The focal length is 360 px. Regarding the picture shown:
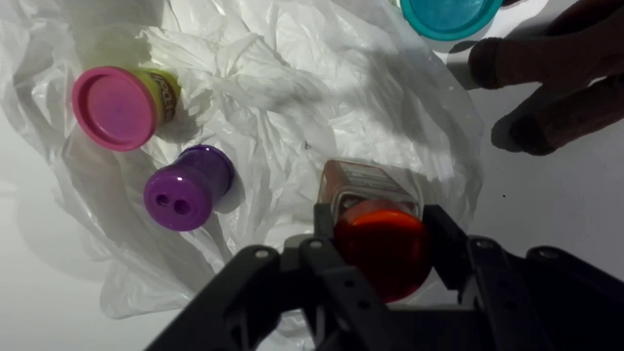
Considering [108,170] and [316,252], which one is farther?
[108,170]

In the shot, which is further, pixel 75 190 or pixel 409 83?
pixel 409 83

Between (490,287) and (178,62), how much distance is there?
227 millimetres

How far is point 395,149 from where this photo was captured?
0.826 ft

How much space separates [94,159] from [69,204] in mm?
31

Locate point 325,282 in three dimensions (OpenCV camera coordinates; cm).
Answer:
(0.3, 2.8, 9.7)

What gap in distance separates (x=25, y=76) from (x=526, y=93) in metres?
0.31

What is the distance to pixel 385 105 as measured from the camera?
0.24 meters

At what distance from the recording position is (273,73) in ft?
0.79

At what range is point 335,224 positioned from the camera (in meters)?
0.16

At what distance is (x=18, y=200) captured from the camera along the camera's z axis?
1.038ft

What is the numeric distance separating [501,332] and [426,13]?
18.8cm

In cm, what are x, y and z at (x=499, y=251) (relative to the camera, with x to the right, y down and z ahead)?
(6.3, 2.5, 12.1)

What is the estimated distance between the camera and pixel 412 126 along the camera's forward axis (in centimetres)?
24.7

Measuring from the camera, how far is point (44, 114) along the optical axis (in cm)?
20.6

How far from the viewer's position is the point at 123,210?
23.6cm

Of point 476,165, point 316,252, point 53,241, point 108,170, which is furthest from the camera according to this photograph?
point 53,241

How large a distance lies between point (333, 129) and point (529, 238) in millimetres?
180

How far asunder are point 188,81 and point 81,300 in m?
0.26

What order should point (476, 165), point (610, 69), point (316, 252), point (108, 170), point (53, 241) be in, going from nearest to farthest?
point (316, 252) → point (610, 69) → point (108, 170) → point (476, 165) → point (53, 241)

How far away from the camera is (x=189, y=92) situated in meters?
0.25

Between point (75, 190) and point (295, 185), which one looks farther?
point (295, 185)

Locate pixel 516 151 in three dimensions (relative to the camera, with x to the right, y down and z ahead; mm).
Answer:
(147, -19, 259)
